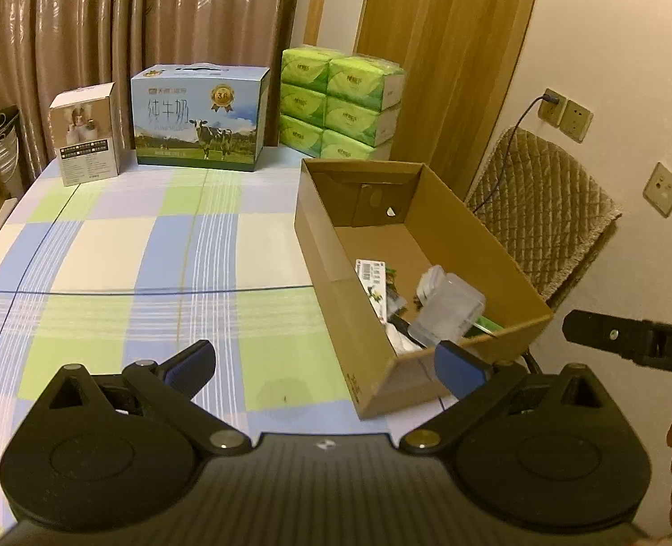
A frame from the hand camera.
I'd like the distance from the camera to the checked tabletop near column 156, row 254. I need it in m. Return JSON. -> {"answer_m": 0.451}
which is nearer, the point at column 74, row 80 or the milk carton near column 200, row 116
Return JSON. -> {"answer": "milk carton near column 200, row 116"}
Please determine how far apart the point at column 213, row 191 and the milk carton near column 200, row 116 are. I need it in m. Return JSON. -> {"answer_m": 0.155}
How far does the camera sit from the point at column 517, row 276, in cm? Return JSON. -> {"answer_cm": 37.3}
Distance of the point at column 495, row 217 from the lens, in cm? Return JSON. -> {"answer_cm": 86.4}
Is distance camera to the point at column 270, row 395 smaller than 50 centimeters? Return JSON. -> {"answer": true}
